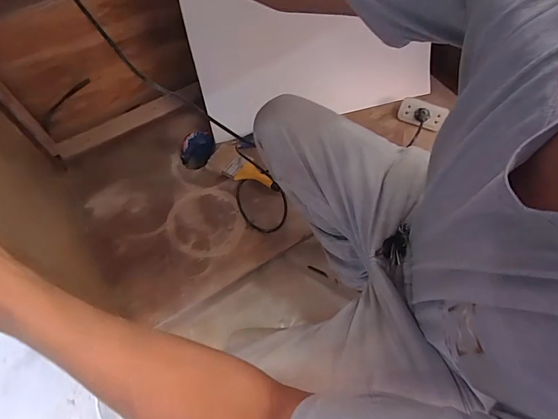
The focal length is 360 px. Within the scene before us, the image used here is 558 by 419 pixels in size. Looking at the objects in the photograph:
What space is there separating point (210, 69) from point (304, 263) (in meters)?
0.472

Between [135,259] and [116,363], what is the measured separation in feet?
1.742

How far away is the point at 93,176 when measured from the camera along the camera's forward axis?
33.28 inches

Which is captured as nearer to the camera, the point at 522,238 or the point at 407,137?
the point at 522,238

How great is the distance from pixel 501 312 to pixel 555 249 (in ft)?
0.148

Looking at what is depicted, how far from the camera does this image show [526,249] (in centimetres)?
19.2

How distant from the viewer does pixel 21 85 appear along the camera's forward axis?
2.589 ft

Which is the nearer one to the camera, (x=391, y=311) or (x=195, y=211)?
(x=391, y=311)

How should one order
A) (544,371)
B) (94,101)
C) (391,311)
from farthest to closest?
(94,101) > (391,311) > (544,371)

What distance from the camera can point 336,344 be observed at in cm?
38.1

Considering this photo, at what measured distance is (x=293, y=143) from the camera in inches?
20.36

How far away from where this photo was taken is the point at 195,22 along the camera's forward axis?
0.684 meters

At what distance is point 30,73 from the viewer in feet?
2.575

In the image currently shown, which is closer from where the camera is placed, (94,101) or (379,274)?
(379,274)

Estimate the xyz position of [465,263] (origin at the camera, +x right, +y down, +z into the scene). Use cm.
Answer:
(12.7, 3.7, 24.2)

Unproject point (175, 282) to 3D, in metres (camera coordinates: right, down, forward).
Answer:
(-0.210, 0.148, 0.722)

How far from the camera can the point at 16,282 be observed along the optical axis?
9.76 inches

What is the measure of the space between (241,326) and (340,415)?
58.6 centimetres

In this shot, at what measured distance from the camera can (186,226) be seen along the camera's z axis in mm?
778

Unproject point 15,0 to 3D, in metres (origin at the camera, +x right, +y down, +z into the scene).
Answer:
(-0.479, -0.380, 0.646)

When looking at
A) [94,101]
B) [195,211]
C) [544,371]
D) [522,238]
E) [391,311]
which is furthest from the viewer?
[94,101]

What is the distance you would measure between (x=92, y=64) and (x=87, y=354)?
78.7cm

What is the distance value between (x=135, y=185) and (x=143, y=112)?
0.225 m
